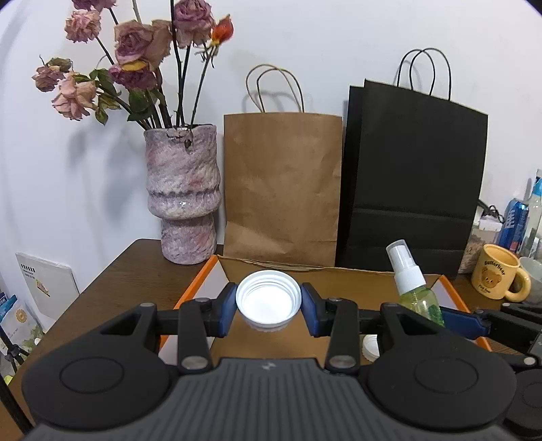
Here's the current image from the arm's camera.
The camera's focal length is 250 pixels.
Comparing how far the taller black paper bag seen at (413, 183) and the white screw cap seen at (268, 300) are from the camera, the farther is the taller black paper bag.
A string stretched from the brown paper bag seen at (281, 190) to the brown table seen at (112, 282) would measure 13 in.
The distance from the white screw cap seen at (268, 300) to the taller black paper bag seen at (413, 183) is 13 in.
By my estimate, the brown paper bag seen at (281, 190) is 16 in from the camera.
